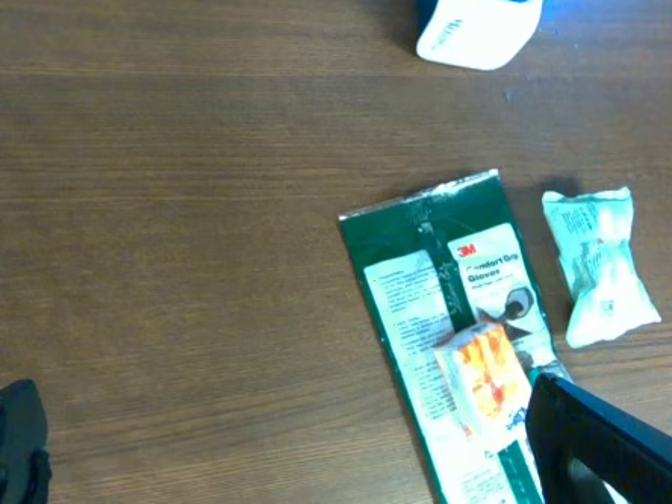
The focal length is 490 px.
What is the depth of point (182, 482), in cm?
31.4
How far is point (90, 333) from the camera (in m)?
0.324
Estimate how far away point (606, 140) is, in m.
0.461
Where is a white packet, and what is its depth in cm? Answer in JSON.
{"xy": [592, 218], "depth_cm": 38.3}
